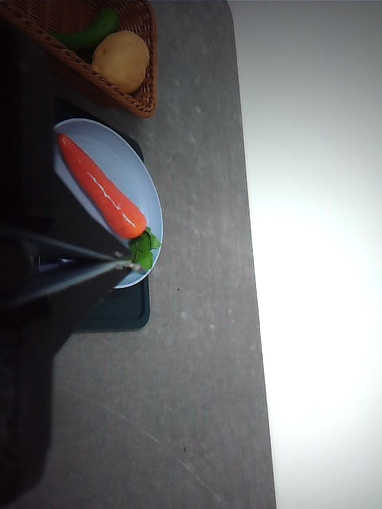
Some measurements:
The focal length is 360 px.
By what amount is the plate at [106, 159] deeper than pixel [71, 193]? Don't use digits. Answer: three hundred sixty-eight millimetres
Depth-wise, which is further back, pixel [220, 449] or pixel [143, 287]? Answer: pixel [220, 449]
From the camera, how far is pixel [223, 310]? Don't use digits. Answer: six hundred fifty-four millimetres
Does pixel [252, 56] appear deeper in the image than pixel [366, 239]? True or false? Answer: true
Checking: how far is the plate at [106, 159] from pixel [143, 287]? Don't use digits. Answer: one hundred seventy millimetres
